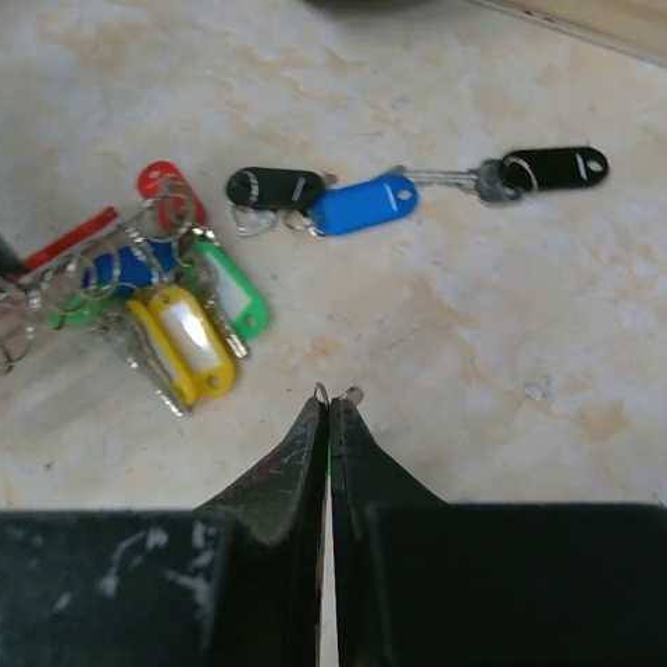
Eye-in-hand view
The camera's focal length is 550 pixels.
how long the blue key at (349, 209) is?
In real life, the blue key at (349, 209) is about 0.049 metres long.
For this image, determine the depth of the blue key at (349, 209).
The distance from the camera to the blue key at (349, 209) is 0.245 metres.
